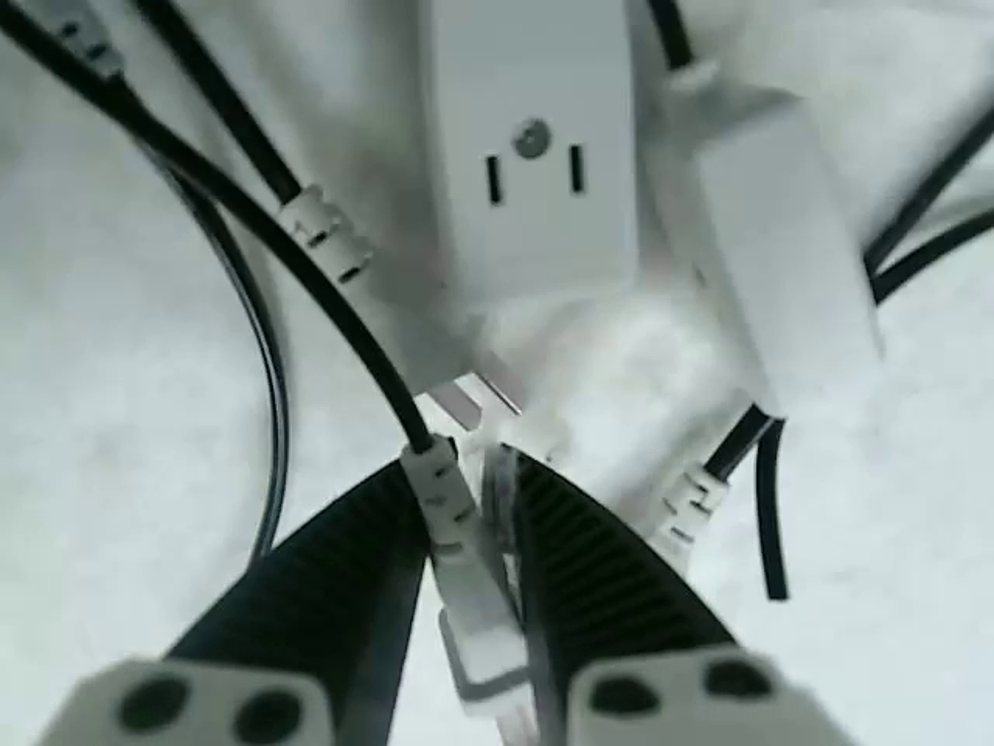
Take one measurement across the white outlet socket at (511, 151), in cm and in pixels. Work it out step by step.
Real size: about 3.0 cm
Edge pixels: (430, 154), (633, 147)
Apparent size = sqrt((633 - 430)^2 + (154 - 147)^2) = 203 px
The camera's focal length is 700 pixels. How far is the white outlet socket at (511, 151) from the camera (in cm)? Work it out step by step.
Depth = focal length * real size / apparent size = 700 * 3.0 / 203 = 10.3 cm
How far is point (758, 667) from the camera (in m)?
0.077
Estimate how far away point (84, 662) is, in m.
0.159
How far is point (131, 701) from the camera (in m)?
0.071
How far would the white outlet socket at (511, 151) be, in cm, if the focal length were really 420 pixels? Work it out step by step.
Depth = focal length * real size / apparent size = 420 * 3.0 / 203 = 6.2 cm
